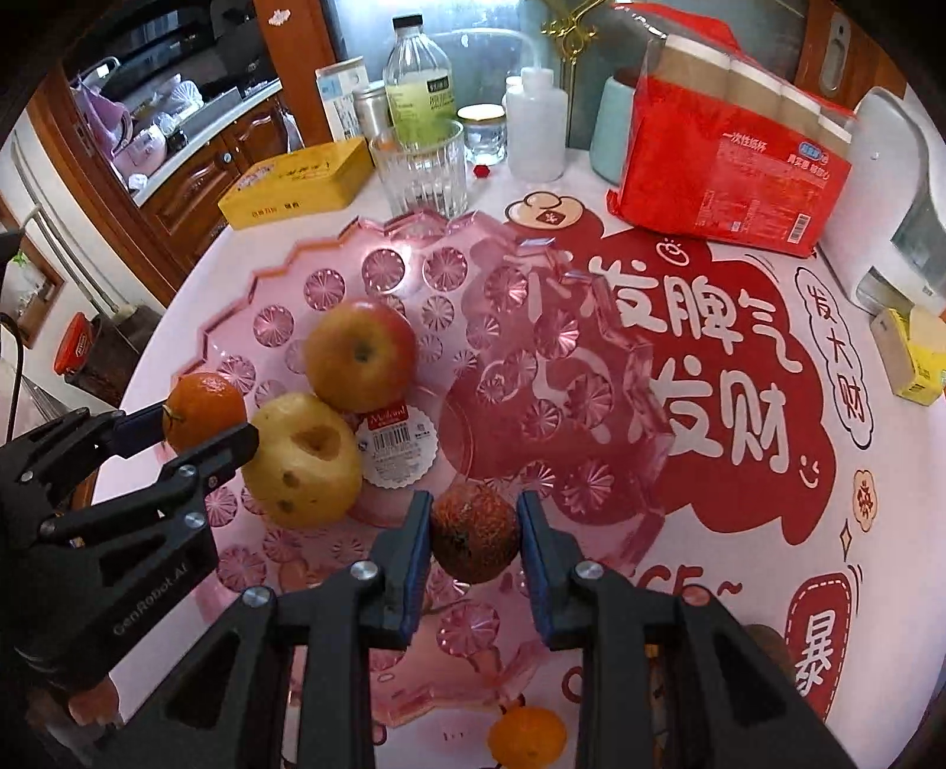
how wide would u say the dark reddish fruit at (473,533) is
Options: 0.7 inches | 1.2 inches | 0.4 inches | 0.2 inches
1.2 inches
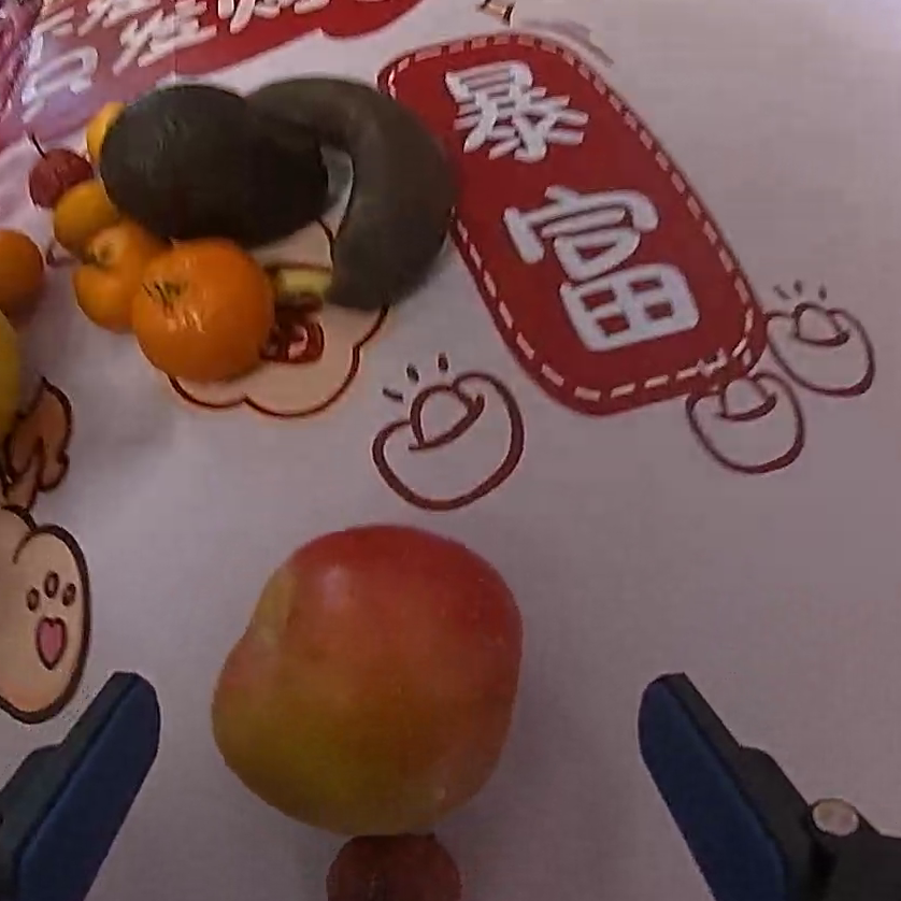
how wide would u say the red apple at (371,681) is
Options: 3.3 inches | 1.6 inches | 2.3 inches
2.3 inches
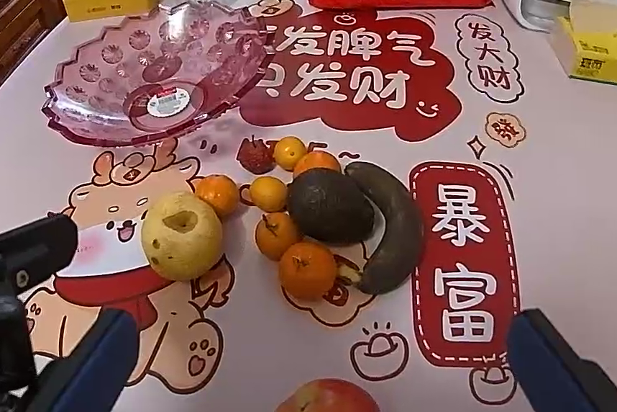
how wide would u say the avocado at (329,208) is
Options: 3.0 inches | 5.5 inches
3.0 inches
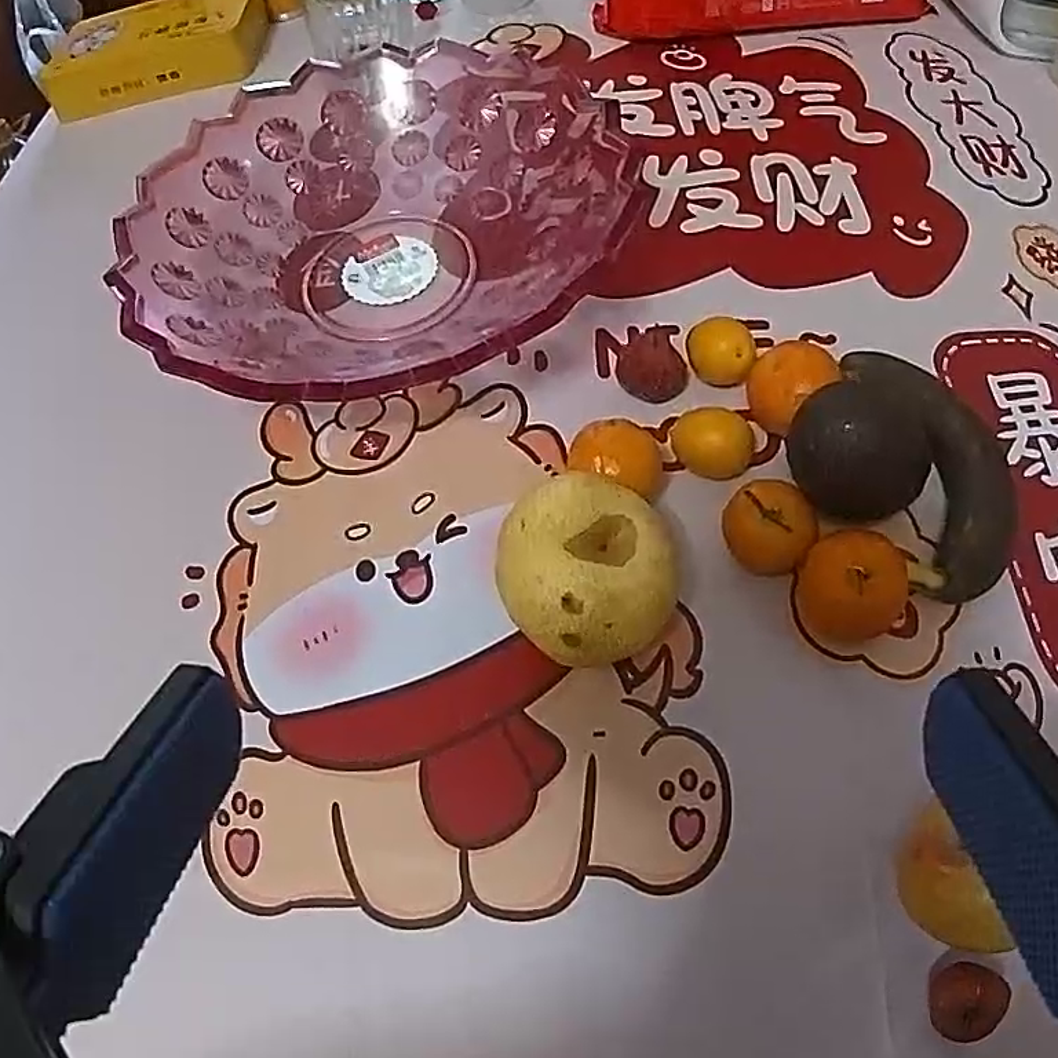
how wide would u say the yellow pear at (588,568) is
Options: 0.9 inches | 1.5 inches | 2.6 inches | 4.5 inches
2.6 inches
